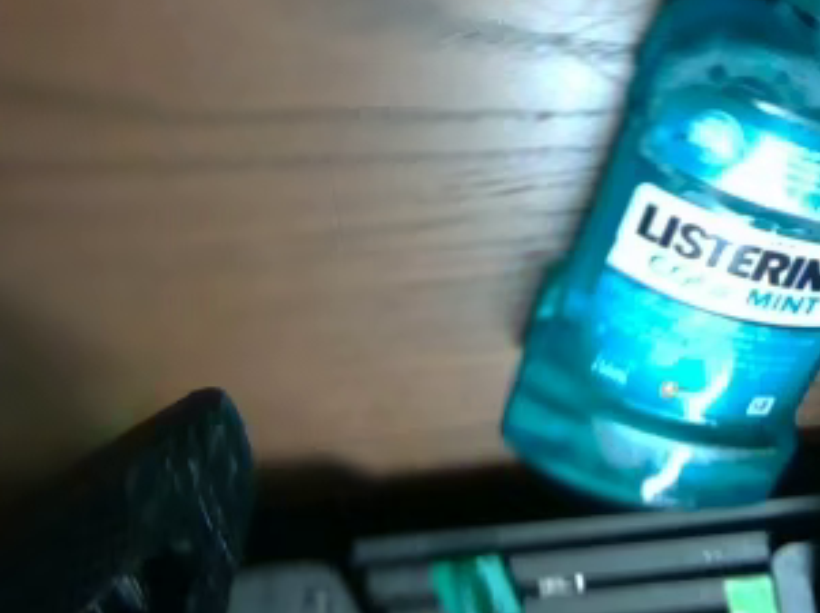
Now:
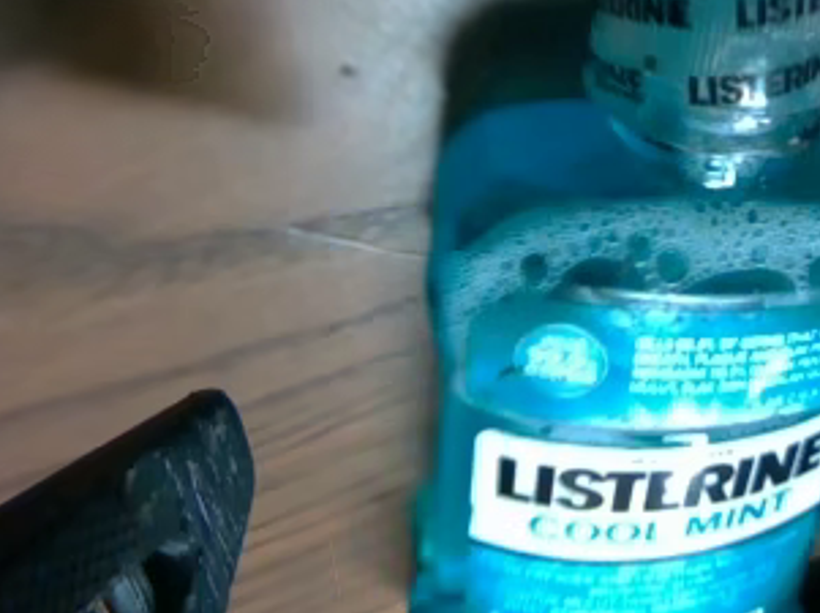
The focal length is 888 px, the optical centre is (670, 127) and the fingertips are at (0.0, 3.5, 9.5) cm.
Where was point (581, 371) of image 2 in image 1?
[722, 147]
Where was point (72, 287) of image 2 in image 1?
[408, 36]
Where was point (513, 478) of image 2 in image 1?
[651, 221]
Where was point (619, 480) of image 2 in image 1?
[717, 242]
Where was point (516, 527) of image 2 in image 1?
[640, 260]
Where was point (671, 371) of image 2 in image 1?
[776, 164]
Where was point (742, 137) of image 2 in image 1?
out of view
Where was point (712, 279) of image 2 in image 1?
[818, 109]
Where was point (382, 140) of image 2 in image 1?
out of view
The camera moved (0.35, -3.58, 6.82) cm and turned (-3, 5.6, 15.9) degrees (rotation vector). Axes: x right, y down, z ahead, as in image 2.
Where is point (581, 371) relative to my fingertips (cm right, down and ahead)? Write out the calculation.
In image 1: (722, 147)
Lens distortion: small
With the camera's turn undone = (722, 147) rotated by (3, -5.6, -15.9) degrees = (633, 98)
Parallax in y = 98 - 371 = -273 px
Pixels from centre = 98 - 127 = -29 px
Depth = (focal length * move down - pixels from centre * move ahead) / parallax = (888 * (-3.58) - (-29) * 6.82) / (-273) = (-3179.04 - (-197.78)) / (-273) = -2981.26 / (-273) = 10.9 cm
Right of the camera = (x - centre x) * depth / focal length = (581 - 670) * 10.9 / 888 = -1.1 cm
Down from the camera = (y - centre y) * depth / focal length = (371 - 127) * 10.9 / 888 = 3.0 cm
Offset = (right, down, depth) - fingertips = (-1.1, 3.0, 10.9) - (0.0, 3.5, 9.5) = (-1.1, -0.5, 1.4) cm
Between the fingers? maybe
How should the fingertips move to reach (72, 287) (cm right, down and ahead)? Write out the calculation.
In image 1: (408, 36)
Lens distortion: small
With the camera's turn undone = (408, 36) rotated by (3, -5.6, -15.9) degrees = (288, 76)
Parallax in x = 288 - 72 = 216 px
Pixels from centre = 288 - 670 = -382 px
Depth = (focal length * move right - pixels from centre * move ahead) / parallax = (888 * 0.35 - (-382) * 6.82) / 216 = (310.8 - (-2605.24)) / 216 = 2916.04 / 216 = 13.5 cm
Right of the camera = (x - centre x) * depth / focal length = (72 - 670) * 13.5 / 888 = -9.1 cm
Down from the camera = (y - centre y) * depth / focal length = (287 - 127) * 13.5 / 888 = 2.4 cm
Offset = (right, down, depth) - fingertips = (-9.1, 2.4, 13.5) - (0.0, 3.5, 9.5) = (-9.1, -1.1, 4.0) cm
Between the fingers? no
